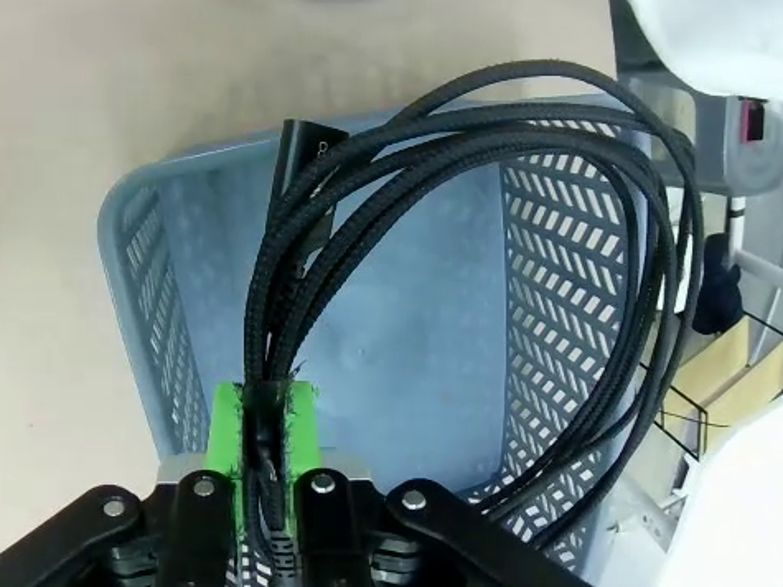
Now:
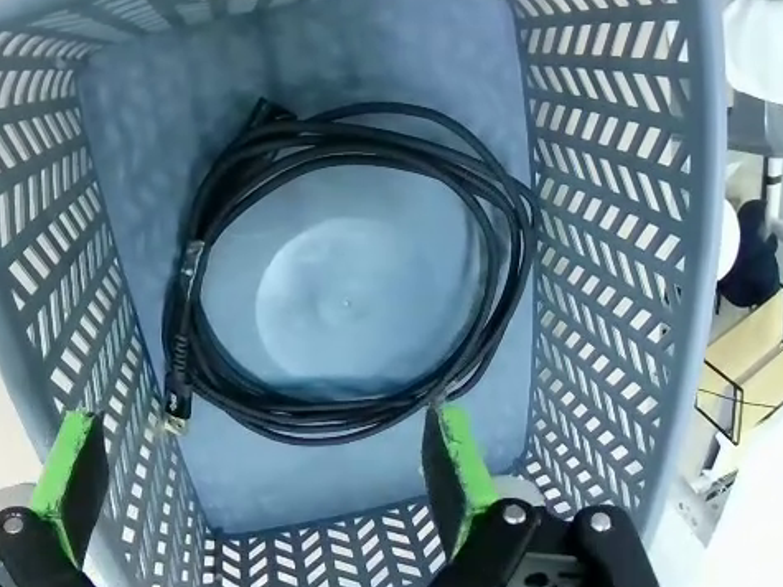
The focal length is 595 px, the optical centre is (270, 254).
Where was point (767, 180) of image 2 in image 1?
[730, 214]
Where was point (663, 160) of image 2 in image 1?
[604, 252]
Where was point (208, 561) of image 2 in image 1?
[243, 562]
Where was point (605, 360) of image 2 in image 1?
[562, 393]
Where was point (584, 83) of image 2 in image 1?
[548, 188]
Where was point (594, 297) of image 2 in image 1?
[553, 346]
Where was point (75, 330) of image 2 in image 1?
[175, 379]
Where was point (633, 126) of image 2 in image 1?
[584, 225]
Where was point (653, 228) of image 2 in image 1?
[596, 299]
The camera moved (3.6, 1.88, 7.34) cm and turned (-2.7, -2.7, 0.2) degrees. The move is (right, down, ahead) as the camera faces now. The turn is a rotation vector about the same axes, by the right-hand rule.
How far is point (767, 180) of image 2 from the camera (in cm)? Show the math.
Match in image 1: (730, 214)
Lens distortion: too large to triangulate
Estimated depth: about 119.4 cm
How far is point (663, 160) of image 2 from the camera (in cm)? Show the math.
Match in image 1: (604, 252)
Lens distortion: too large to triangulate
Estimated depth: about 17.0 cm
